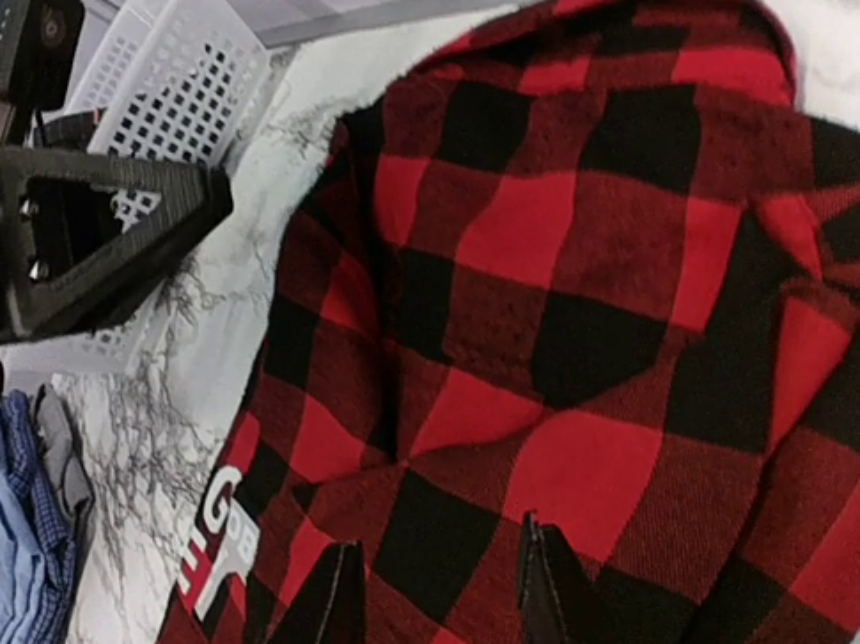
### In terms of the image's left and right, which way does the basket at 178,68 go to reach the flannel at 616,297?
right

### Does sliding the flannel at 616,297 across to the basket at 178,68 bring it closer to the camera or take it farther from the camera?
farther

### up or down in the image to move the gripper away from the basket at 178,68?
down

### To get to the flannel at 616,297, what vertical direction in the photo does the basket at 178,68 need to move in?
down

